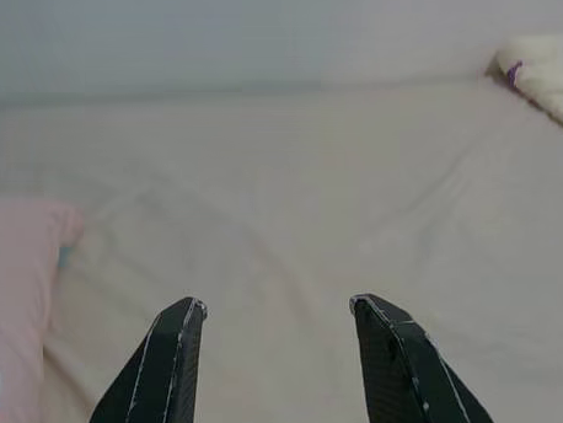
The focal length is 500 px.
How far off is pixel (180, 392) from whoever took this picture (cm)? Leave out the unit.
7.7
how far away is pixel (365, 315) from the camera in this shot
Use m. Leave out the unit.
0.109
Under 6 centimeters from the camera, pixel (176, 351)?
nope
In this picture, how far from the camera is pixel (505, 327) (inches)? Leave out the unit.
21.8
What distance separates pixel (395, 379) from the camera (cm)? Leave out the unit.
8.7
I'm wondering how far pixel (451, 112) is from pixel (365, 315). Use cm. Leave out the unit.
89.9
